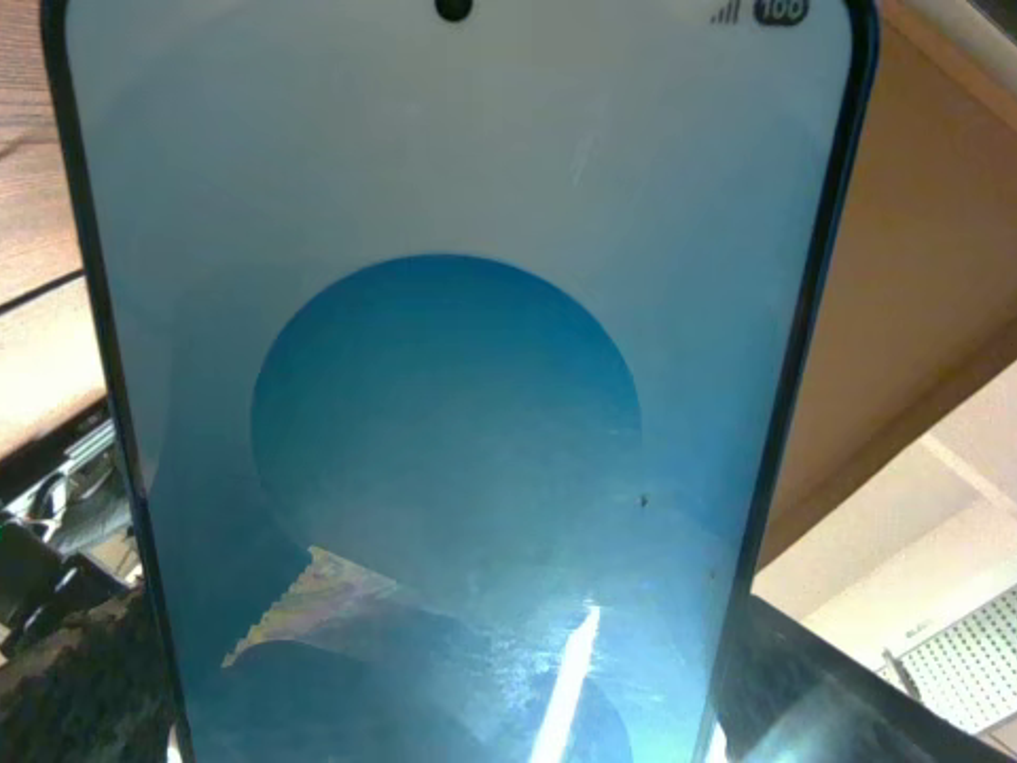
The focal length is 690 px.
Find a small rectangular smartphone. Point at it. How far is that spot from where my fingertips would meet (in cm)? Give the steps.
Where the fingertips would meet: pixel (458, 626), depth ≈ 9.5 cm
Small rectangular smartphone: pixel (456, 215), depth ≈ 7.1 cm
Ahead = object depth - fingertip depth = 7.1 - 9.5 = -2.4 cm
Right of the fingertips ≈ 0.0 cm
Down from the fingertips ≈ -5.1 cm
Total distance = √(ahead² + right² + down²) = √((-2.4)² + 0.0² + (-5.1)²) = 5.6 cm
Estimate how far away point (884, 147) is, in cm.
79.2
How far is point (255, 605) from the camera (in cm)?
9.0
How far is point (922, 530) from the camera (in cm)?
299.9
